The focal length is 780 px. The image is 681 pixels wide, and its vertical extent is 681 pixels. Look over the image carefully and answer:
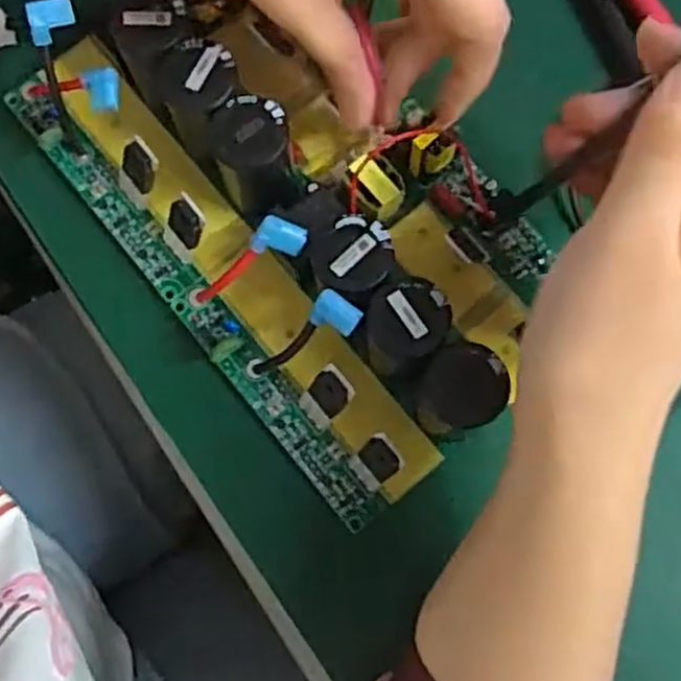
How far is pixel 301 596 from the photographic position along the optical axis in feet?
0.98

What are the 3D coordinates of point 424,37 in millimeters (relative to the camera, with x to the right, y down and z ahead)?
(31, -112, 288)

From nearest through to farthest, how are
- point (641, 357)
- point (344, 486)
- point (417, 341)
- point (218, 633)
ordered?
point (641, 357)
point (417, 341)
point (344, 486)
point (218, 633)

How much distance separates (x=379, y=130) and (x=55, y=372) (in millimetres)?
276

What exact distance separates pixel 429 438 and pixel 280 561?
7.6 cm

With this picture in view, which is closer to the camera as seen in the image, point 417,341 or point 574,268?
point 574,268

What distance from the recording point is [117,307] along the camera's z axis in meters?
0.33

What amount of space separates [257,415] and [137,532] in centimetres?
23.2

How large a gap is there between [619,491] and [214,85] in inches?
7.86

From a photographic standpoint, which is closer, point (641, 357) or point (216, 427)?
point (641, 357)

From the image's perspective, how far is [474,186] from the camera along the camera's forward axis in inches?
13.14

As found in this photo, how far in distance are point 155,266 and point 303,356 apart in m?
0.07

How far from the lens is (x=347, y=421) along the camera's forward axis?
0.31m

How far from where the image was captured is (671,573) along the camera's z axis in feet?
0.99

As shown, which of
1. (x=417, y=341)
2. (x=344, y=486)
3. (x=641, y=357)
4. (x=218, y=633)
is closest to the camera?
(x=641, y=357)

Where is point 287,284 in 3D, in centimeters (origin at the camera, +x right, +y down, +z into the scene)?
(-2.2, -2.4, 32.9)

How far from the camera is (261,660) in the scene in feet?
1.66

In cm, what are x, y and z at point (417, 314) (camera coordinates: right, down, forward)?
(2.7, -0.9, 27.0)

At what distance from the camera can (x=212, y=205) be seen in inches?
13.16

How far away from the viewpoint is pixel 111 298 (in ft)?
1.10

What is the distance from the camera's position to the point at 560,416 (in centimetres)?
22.1

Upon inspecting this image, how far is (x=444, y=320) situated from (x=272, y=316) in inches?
3.30

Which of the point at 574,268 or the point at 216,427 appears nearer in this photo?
the point at 574,268
